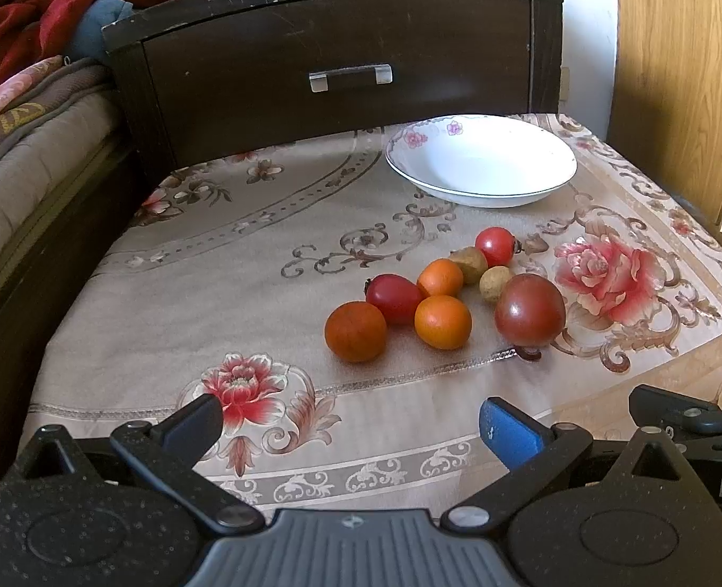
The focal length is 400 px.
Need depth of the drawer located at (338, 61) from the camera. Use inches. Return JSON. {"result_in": 15.3}
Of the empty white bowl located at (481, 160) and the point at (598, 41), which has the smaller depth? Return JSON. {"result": "empty white bowl located at (481, 160)"}
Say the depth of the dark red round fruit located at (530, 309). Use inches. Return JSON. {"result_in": 7.9}
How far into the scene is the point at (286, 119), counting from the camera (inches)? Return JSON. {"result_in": 16.8}
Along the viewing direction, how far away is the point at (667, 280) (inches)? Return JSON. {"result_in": 9.4}
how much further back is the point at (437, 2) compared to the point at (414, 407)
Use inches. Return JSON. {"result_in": 5.7}
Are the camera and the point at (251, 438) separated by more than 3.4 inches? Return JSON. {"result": true}
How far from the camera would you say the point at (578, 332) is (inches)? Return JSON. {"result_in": 8.8}
